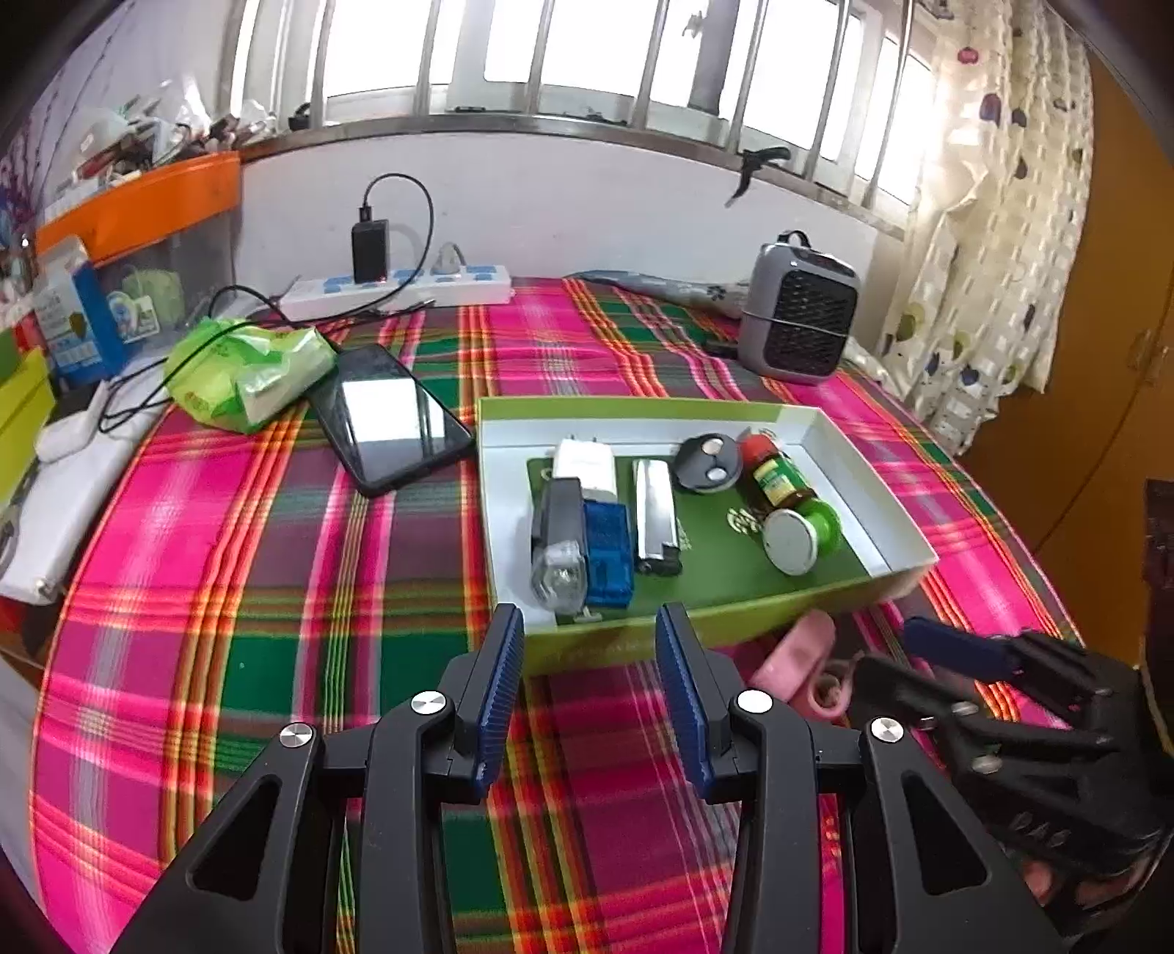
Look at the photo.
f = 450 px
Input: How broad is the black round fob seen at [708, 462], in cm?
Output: 4.2 centimetres.
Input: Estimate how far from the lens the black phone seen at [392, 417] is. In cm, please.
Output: 25.8 centimetres.
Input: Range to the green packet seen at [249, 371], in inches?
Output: 8.6 inches.
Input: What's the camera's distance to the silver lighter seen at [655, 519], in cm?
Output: 22.3 centimetres.
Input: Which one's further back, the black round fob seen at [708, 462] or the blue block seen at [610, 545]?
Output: The black round fob.
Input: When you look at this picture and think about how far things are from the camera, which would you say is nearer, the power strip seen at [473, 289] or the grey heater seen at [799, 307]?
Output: The grey heater.
